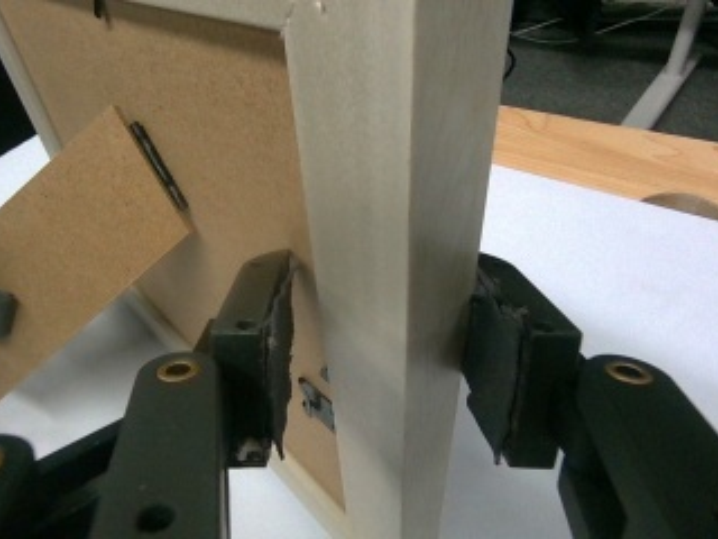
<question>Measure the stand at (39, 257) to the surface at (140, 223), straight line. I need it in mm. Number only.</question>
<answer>48</answer>
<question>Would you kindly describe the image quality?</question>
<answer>Slightly soft and grainy</answer>
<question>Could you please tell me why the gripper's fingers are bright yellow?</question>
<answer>The gripper's fingers are actually black, not bright yellow.</answer>
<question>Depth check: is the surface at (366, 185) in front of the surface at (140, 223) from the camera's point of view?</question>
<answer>yes</answer>
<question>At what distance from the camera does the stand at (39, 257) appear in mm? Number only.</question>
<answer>178</answer>
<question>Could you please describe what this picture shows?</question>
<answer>A black two-fingered gripper is positioned around the pale edge of a frame with a brown backing board, standing on a white surface.</answer>
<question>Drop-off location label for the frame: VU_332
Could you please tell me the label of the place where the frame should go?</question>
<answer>VU_332</answer>
